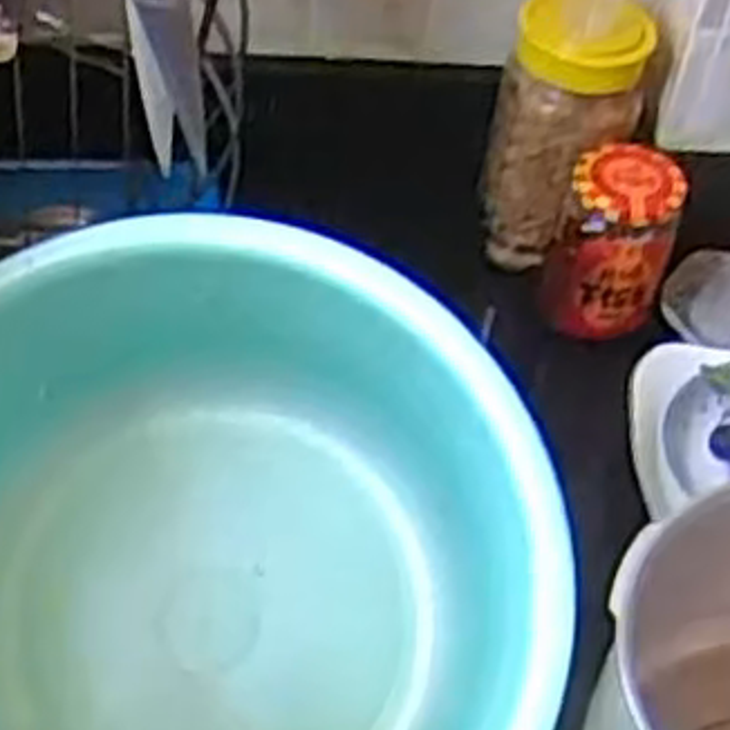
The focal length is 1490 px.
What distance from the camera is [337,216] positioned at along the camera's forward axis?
103.7 cm

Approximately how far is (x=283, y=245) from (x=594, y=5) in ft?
0.912

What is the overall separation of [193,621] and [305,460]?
11.1 cm

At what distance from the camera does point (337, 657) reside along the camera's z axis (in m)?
0.831

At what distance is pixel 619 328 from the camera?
3.075 feet

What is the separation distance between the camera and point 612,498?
1037 millimetres

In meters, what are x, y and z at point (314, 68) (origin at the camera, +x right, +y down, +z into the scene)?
(-0.033, -0.188, 0.970)

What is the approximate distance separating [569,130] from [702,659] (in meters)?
0.331

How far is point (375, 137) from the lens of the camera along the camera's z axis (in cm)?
100.2

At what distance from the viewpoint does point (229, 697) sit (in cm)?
82.4

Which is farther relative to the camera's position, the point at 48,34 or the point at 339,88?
the point at 339,88

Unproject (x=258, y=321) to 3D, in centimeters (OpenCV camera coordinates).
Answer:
(-5.7, -2.3, 80.0)

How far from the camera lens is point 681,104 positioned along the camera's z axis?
91.1 cm

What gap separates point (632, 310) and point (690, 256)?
0.241 feet

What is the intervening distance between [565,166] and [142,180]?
0.262m

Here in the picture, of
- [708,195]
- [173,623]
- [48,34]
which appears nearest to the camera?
[48,34]

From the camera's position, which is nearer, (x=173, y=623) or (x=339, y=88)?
(x=173, y=623)

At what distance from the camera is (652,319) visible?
94.8 centimetres

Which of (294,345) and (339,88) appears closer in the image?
(294,345)

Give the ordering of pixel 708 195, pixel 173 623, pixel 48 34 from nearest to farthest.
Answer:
pixel 48 34
pixel 173 623
pixel 708 195

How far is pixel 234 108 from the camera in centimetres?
88.6

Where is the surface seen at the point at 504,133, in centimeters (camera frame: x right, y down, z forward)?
(8.7, -14.3, 95.1)

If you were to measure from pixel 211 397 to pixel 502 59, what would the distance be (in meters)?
0.309
